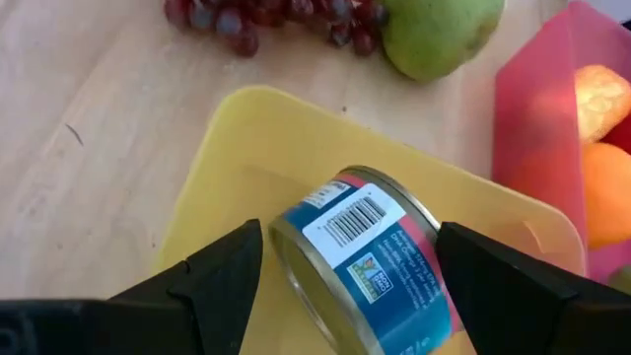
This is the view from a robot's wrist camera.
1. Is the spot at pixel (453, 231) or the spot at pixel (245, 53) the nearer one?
spot at pixel (453, 231)
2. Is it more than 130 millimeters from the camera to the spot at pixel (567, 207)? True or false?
True
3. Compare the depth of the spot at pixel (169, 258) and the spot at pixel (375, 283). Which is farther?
spot at pixel (169, 258)
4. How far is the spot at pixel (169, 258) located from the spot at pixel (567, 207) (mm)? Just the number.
199
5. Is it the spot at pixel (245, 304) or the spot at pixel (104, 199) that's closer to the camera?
spot at pixel (245, 304)
